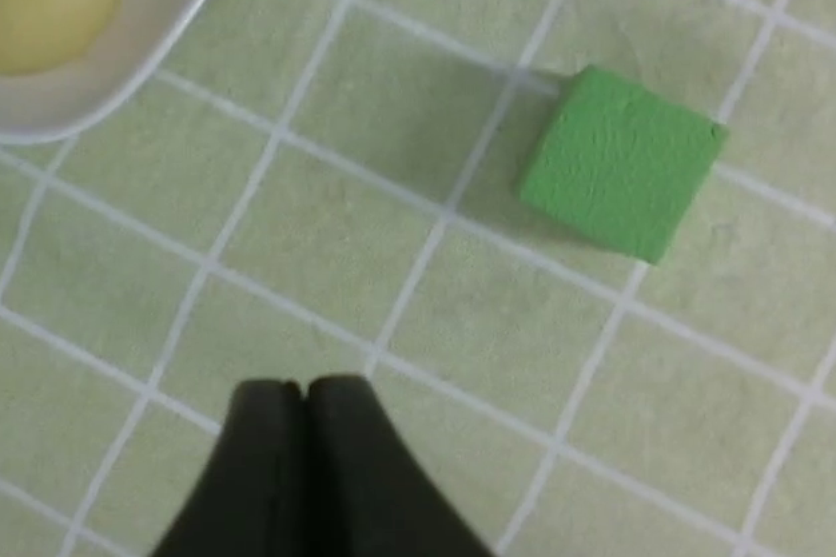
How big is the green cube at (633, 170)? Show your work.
Physical size ≈ 3.5 cm
Opposite edges: (549, 126), (691, 201)
Size in pixels = √((691 − 549)² + (201 − 126)²) = 161 px
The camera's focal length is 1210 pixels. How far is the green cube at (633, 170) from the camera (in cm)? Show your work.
Distance from the camera = focal length × physical size ÷ size in pixels = 1210 × 3.5 ÷ 161 = 26.3 cm
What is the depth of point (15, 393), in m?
0.326
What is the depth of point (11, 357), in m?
0.327
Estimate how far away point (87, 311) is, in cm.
32.5
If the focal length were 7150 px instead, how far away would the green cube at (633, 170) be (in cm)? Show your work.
Distance from the camera = focal length × physical size ÷ size in pixels = 7150 × 3.5 ÷ 161 = 155.4 cm
